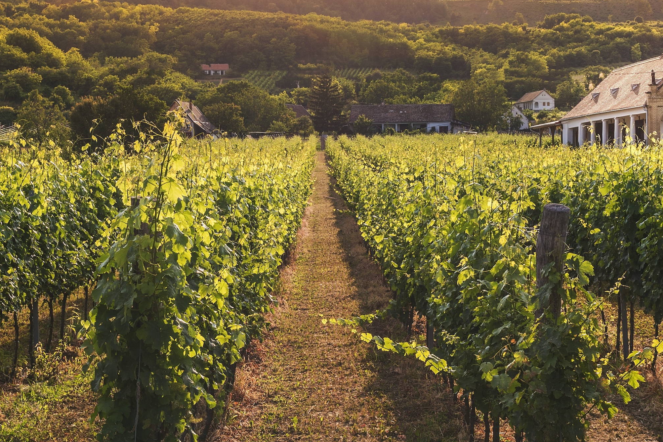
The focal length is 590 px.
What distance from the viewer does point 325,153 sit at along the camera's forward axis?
52.8 meters

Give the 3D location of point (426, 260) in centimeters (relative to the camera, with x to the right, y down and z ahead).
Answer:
(104, 44, 653)

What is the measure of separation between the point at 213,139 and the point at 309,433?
26.1ft

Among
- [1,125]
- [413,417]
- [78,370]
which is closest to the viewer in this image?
[413,417]

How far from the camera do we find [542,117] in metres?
78.3

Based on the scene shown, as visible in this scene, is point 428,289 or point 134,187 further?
point 428,289

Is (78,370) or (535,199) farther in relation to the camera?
(535,199)

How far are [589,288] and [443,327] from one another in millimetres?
5660

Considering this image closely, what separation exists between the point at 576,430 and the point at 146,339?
264 cm

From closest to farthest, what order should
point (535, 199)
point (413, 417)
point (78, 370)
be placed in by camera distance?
1. point (413, 417)
2. point (78, 370)
3. point (535, 199)

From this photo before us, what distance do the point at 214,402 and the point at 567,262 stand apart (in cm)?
245

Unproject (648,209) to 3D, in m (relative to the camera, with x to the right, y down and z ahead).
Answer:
(3.90, -0.14, 7.32)

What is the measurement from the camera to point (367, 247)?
13.8 metres

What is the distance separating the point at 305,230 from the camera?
18.0 m

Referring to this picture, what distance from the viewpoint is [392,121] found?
79.9 meters

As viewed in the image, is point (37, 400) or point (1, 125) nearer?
point (37, 400)

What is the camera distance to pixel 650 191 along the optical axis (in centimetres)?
748

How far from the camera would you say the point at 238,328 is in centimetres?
483

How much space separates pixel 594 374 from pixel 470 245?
70.9 inches

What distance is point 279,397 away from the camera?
21.9ft

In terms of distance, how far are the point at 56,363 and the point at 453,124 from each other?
75.1 meters

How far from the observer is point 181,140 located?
4.07 m

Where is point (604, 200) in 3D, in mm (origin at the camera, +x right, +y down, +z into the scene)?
(3870, -284, 8443)
